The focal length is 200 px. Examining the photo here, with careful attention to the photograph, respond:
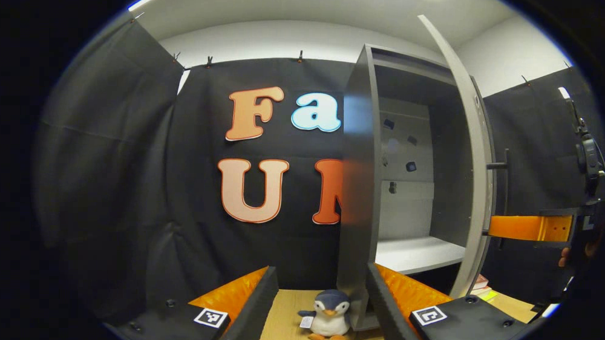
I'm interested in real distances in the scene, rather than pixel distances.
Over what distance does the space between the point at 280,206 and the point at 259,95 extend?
2.007ft

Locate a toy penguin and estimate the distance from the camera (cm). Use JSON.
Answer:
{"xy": [326, 322], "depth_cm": 39.7}

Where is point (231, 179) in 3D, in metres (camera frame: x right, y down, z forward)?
(-0.315, 0.044, 0.815)

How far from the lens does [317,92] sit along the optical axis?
90.6 cm

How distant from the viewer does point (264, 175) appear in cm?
81.9

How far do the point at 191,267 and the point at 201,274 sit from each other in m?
0.07

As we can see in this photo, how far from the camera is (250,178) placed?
2.689ft

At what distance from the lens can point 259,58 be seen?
94.6 cm

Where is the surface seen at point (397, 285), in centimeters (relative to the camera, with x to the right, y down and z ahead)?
(6.2, 8.6, 9.5)

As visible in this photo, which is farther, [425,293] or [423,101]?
[423,101]

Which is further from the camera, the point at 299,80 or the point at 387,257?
the point at 299,80

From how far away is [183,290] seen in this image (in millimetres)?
662

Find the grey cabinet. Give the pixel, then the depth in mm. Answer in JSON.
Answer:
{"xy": [356, 202], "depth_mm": 487}

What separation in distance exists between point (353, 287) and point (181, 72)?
1.43m

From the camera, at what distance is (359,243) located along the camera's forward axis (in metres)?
0.42

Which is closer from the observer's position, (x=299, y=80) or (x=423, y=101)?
(x=423, y=101)

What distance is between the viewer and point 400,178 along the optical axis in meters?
0.67

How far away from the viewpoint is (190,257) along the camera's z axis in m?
0.75

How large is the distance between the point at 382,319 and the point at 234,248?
0.89m
